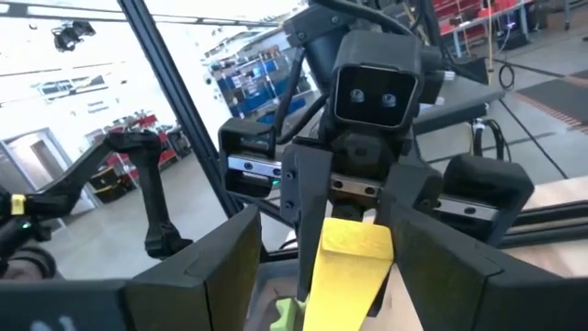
Sideways distance, fingertips to the yellow block at x=354, y=253 in inches? Tell me briefly.
0.3 in right, roughly.
